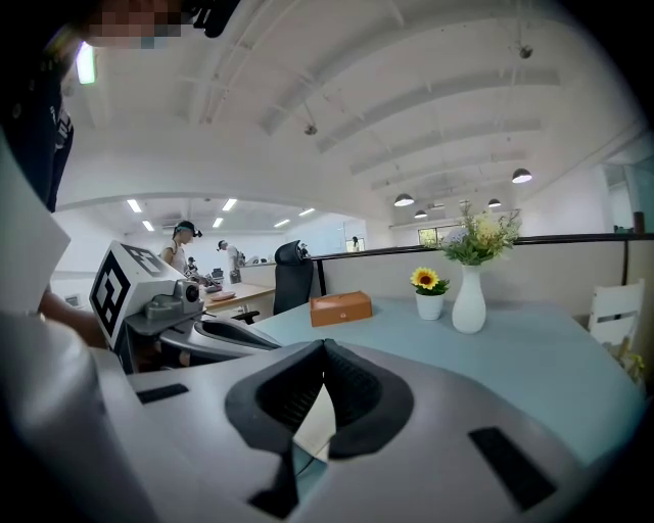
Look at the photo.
**Is the surface at (227, 186) nearer the camera than the surface at (220, 345), or is it the reverse?
[A] the surface at (220, 345) [B] the surface at (227, 186)**
A

**Please report the distance between the lens and the surface at (314, 259).
[A] 278.4 centimetres [B] 108.3 centimetres [C] 173.7 centimetres**
B

**How far does the surface at (271, 283) lie from the point of view of this shot?
[A] 155.8 centimetres [B] 272.8 centimetres [C] 477.8 centimetres**
A

**Taking 330 centimetres as the threshold, is the surface at (236, 216) beyond it from the camera?
[A] No [B] Yes**
B

**What distance is the surface at (423, 257) from the camera at?
[A] 153.1 centimetres [B] 64.9 centimetres [C] 99.7 centimetres [D] 235.1 centimetres**
B

**what depth is the surface at (402, 254) at
[A] 305.5 centimetres [B] 71.7 centimetres [C] 188.5 centimetres [D] 116.3 centimetres**
B

**From the surface at (314, 259), how far is the surface at (423, 257)?
[A] 29.7 centimetres [B] 69.0 centimetres [C] 45.3 centimetres**
B

